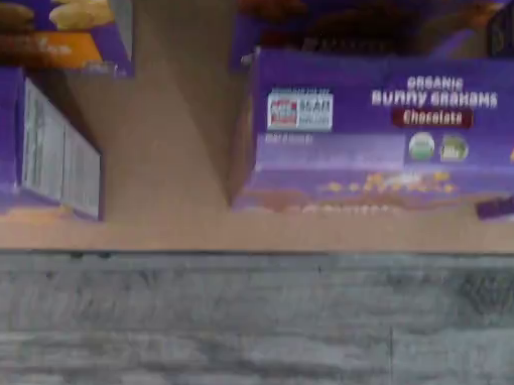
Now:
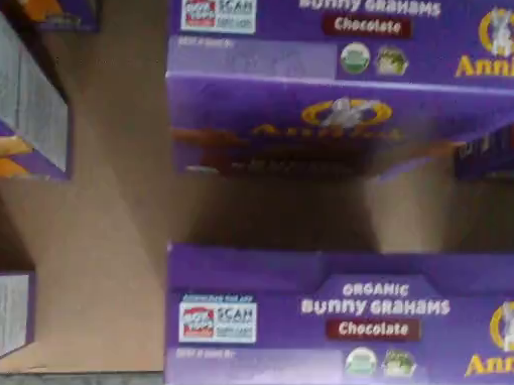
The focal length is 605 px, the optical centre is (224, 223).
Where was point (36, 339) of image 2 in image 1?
[105, 219]
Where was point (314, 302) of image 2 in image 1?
[383, 93]
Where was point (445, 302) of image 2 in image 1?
[494, 95]
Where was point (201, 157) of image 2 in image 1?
[260, 36]
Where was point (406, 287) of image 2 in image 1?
[461, 81]
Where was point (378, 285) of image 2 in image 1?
[437, 78]
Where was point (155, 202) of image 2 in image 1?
[210, 97]
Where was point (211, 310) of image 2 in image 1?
[294, 102]
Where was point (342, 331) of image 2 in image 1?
[406, 118]
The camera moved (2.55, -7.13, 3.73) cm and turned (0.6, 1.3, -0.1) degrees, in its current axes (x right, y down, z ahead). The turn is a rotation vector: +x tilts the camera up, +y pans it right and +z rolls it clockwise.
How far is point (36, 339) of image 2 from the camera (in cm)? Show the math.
Match in image 1: (105, 219)
Lens distortion: small
Corrected for the turn = (105, 219) rotated by (-0.6, -1.3, 0.1) degrees = (91, 225)
Disparity in y = 225 - 339 = -114 px
Pixels from centre = 225 - 223 = 2 px
Depth = (focal length * move down - pixels from centre * move ahead) / disparity = (605 * (-7.13) - 2 * 3.73) / (-114) = (-4313.65 - 7.46) / (-114) = -4321.11 / (-114) = 37.9 cm
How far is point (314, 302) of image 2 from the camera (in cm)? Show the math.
Match in image 1: (383, 93)
Lens distortion: small
Corrected for the turn = (383, 93) rotated by (-0.6, -1.3, 0.1) degrees = (368, 101)
Disparity in y = 101 - 302 = -201 px
Pixels from centre = 101 - 223 = -122 px
Depth = (focal length * move down - pixels from centre * move ahead) / disparity = (605 * (-7.13) - (-122) * 3.73) / (-201) = (-4313.65 - (-455.06)) / (-201) = -3858.59 / (-201) = 19.2 cm
